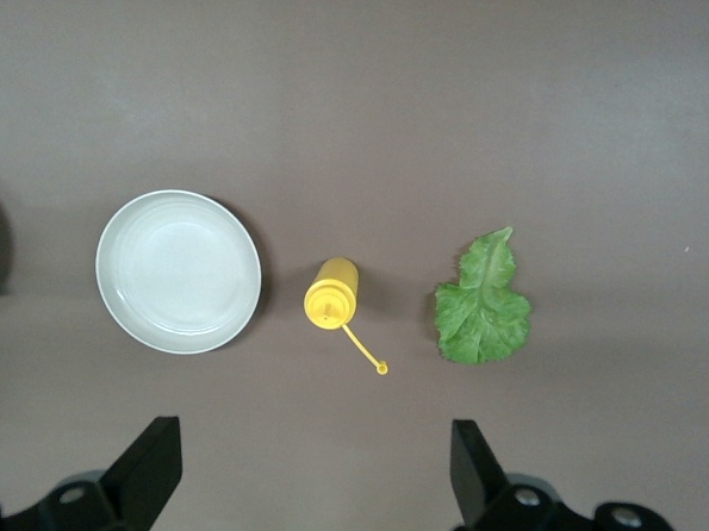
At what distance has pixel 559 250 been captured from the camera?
54.6cm

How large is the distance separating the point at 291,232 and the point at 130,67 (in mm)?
264

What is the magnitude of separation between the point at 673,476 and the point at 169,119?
770 mm

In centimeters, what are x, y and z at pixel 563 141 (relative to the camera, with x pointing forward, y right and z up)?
(52.2, 23.7, 14.2)

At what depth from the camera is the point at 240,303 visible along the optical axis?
560 mm

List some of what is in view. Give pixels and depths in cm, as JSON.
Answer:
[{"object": "cream plate", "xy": [178, 272], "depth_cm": 56.0}]

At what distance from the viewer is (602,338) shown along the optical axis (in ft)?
1.85

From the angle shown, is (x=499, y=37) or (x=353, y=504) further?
(x=353, y=504)

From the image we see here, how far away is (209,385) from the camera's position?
59.2 cm

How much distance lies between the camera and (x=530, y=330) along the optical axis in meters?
0.56

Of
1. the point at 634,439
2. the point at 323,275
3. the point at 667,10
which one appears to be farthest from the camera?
the point at 634,439

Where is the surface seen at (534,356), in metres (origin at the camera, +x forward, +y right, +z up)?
(0.571, 0.222, -0.113)

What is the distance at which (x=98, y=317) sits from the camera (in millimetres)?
580

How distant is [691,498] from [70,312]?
83.4 cm

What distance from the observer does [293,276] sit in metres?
0.56

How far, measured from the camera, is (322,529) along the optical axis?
2.053ft

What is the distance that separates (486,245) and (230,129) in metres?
0.33

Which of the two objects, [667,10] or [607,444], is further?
[607,444]
